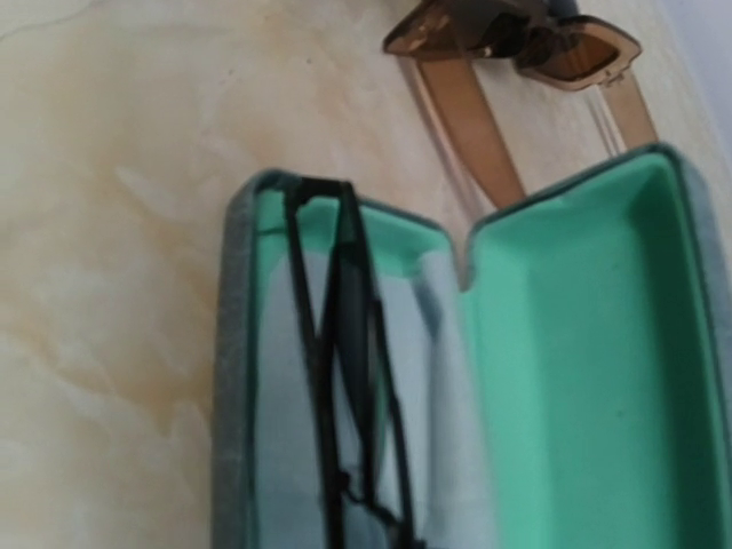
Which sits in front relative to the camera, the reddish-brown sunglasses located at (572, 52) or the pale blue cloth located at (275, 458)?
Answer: pale blue cloth
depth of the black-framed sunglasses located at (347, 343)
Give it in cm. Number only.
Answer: 11.5
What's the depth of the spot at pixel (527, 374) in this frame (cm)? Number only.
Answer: 15.0
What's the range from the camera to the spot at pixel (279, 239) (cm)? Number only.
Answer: 14.5
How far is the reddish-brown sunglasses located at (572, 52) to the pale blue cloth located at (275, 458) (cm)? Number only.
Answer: 22.1
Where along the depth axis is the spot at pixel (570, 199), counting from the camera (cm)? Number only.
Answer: 14.2
